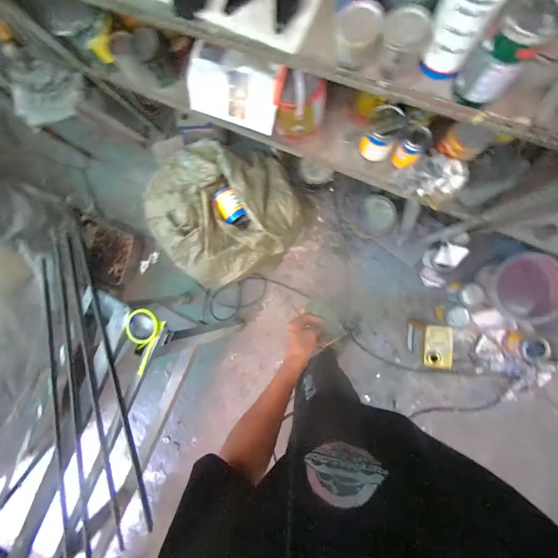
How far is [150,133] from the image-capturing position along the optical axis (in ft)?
4.551

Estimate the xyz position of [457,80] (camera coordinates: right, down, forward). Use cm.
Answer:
(29.3, -32.8, 43.5)

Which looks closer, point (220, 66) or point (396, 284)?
point (220, 66)

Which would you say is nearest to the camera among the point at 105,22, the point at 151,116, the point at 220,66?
the point at 220,66

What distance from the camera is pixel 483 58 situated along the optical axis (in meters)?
0.386

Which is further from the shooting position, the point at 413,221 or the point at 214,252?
the point at 413,221

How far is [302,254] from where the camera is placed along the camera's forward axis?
1393 millimetres

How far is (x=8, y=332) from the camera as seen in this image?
40.36 inches

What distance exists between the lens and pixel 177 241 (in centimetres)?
109.9

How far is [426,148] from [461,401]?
1.144m

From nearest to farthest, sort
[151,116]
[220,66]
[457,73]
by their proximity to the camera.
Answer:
[457,73] < [220,66] < [151,116]

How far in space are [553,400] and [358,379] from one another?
0.759 metres

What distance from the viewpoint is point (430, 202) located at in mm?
786

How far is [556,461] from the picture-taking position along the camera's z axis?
1085 millimetres

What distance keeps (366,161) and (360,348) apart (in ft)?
2.972

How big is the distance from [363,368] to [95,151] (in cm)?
192.8

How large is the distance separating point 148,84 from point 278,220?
0.693 metres

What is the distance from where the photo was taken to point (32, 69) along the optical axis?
110.1cm

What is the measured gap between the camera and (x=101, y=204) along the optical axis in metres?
1.619

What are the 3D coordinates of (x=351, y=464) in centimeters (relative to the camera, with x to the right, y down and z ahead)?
(7.5, 19.2, 28.3)

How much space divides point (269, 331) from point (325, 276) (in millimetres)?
420

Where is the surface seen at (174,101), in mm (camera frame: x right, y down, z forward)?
(-424, -714, 1041)

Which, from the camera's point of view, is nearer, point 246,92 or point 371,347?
point 246,92
